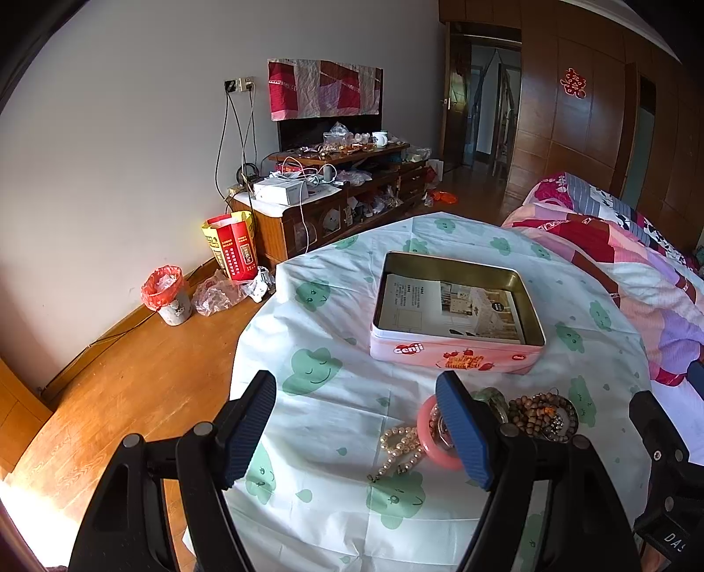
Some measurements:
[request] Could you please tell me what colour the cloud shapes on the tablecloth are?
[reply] Light green
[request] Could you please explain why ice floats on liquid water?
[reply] Ice floats because it is less dense than liquid water.
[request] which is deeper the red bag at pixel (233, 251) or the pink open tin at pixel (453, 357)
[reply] the red bag
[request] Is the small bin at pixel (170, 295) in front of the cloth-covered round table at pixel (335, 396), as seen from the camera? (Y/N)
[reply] N
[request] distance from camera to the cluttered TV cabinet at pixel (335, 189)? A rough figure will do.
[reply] 121 cm
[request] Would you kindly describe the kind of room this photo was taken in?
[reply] It appears to be a bedroom with a bed, a television and a wooden floor.
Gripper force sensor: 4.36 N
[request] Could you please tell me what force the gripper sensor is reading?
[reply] The gripper force sensor is reading 4.36 N.
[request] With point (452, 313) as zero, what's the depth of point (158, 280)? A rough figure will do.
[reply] 73 cm
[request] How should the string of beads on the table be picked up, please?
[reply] Gently, without pulling on the string
